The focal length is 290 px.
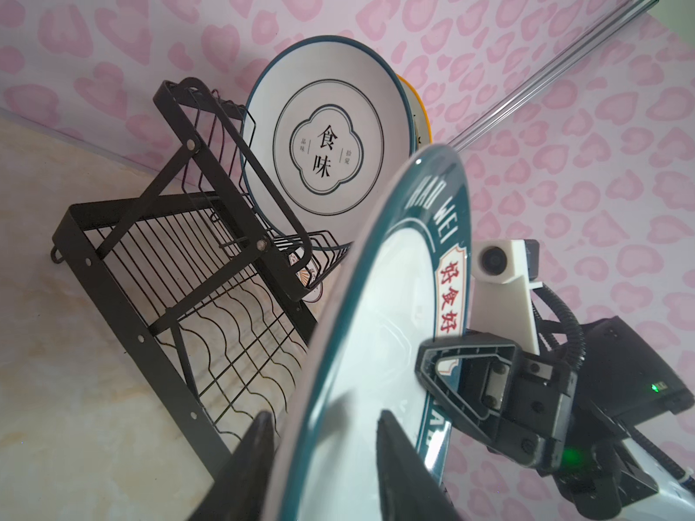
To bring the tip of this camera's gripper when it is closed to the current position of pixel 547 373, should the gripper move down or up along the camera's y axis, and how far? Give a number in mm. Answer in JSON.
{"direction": "down", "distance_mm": 20}

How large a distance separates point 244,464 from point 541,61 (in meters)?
1.010

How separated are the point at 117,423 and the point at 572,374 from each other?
0.408 m

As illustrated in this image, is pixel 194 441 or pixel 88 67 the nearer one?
pixel 194 441

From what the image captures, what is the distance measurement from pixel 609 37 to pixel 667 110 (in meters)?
0.213

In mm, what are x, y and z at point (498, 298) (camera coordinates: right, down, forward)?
(117, 28, 240)

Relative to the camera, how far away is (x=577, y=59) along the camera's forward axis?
30.25 inches

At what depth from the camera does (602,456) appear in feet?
0.818

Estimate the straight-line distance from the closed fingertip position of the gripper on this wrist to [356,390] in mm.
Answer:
31

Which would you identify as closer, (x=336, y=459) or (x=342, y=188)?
(x=336, y=459)

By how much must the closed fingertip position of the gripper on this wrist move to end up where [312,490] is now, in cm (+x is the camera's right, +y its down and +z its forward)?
(-0.3, 2.3, 0.6)

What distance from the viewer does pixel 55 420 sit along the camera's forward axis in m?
0.250

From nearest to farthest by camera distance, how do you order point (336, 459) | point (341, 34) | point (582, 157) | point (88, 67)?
point (336, 459), point (88, 67), point (341, 34), point (582, 157)

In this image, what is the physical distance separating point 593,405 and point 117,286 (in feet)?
1.441

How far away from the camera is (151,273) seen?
0.391 metres

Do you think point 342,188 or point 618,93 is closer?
point 342,188

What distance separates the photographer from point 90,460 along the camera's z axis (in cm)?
25.7

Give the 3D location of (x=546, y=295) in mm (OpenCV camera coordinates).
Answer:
(160, 26, 250)

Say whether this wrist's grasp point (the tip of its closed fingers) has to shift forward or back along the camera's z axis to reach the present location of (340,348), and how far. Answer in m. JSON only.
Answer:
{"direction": "back", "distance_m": 0.029}

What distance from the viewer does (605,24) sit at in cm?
74.3

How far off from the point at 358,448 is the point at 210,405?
0.321 m

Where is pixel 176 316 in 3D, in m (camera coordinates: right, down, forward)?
(-0.173, 0.053, 0.279)

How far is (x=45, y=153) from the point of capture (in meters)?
0.359

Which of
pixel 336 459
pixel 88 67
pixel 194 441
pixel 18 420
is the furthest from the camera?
pixel 88 67

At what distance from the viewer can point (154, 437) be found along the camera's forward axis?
309mm

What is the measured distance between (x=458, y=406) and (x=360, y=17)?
1.847ft

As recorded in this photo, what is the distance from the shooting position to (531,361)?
0.710 ft
